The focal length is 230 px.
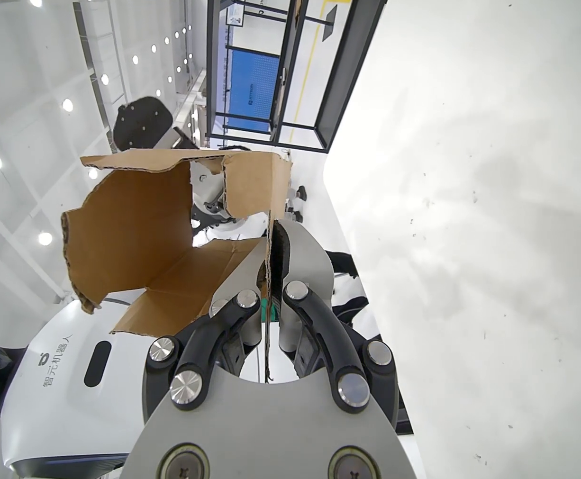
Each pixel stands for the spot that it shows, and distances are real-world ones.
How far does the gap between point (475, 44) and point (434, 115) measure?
83 mm

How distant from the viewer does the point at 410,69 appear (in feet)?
1.07

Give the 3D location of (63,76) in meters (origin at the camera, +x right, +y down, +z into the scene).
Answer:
(-3.123, -2.225, 2.661)

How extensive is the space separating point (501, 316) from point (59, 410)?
1.796 feet

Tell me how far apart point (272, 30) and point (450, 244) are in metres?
4.02

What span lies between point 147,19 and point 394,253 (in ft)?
20.04

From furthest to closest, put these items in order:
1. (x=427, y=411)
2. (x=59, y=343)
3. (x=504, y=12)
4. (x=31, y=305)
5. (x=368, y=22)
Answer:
(x=31, y=305) → (x=368, y=22) → (x=59, y=343) → (x=427, y=411) → (x=504, y=12)

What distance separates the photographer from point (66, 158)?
301.2cm

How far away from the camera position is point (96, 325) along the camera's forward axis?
366mm

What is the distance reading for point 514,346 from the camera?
19.7 centimetres

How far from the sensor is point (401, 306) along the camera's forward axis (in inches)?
13.63

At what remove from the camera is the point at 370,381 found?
0.07 meters

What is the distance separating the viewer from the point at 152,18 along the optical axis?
385.0cm

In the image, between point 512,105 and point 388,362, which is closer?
point 388,362

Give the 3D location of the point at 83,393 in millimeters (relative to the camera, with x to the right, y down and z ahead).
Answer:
(-299, 224, 303)

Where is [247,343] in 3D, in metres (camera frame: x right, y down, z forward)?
(-0.018, 0.041, 0.090)

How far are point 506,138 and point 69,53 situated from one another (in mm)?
4761

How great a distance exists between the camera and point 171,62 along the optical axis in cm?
459.7

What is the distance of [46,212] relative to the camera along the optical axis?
2868 mm

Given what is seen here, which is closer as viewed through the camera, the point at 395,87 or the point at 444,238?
the point at 444,238

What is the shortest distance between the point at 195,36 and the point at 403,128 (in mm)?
6688

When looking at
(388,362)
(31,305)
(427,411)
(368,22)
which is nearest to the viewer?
(388,362)

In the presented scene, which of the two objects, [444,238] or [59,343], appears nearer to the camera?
[444,238]
